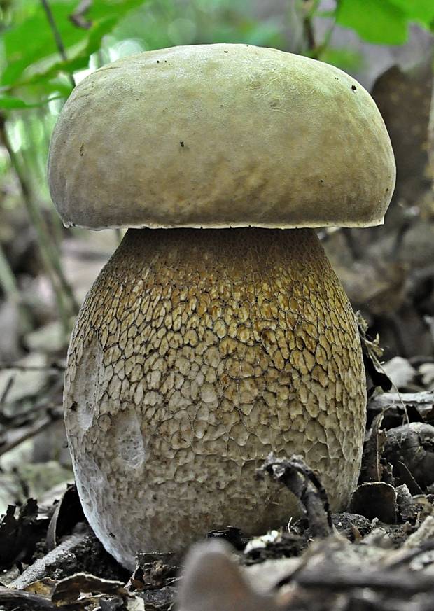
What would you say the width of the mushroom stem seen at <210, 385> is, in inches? Best guess: 3.5 in.
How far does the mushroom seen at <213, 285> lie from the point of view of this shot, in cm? 28.5 cm, roughly.
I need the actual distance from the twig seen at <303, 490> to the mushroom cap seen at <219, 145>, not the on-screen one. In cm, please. Looks like 8.8 cm.
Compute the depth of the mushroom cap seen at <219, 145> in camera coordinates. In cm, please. 26.1 cm, roughly.
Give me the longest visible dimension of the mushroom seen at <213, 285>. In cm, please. Estimated 13.6 cm.
